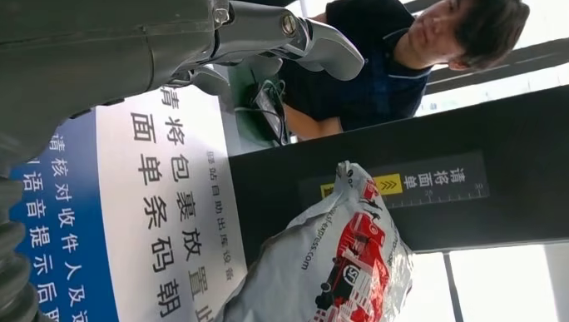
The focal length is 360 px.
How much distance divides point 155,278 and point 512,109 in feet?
1.329

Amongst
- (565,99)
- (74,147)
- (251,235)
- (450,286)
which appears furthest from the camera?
(450,286)

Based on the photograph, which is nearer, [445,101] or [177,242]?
[177,242]

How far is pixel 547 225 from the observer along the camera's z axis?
0.378 metres

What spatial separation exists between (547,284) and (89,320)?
3499mm

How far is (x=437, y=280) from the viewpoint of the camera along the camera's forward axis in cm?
319.7

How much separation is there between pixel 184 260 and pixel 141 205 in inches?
3.28

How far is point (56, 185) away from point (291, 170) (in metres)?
0.286

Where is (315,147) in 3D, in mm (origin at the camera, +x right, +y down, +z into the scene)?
(40, -17, 466)

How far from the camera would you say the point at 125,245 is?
304mm

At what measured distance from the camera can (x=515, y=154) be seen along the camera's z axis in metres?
0.389

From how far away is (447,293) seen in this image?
3.159 metres

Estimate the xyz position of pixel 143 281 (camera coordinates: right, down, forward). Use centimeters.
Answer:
(-12.7, 10.9, 31.6)

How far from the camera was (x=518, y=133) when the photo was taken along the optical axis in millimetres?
389

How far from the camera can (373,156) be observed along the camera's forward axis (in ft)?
1.448

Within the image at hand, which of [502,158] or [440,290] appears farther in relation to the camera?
[440,290]

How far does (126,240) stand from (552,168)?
0.425 meters

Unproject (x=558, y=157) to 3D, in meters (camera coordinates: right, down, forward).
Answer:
(0.280, -0.003, 0.375)

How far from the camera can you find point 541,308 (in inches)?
112.62

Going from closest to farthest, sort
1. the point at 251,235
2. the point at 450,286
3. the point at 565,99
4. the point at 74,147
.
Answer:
the point at 74,147 < the point at 565,99 < the point at 251,235 < the point at 450,286

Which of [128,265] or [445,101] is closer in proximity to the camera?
[128,265]

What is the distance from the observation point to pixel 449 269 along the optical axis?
314.3 centimetres

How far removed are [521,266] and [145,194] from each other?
3383 mm
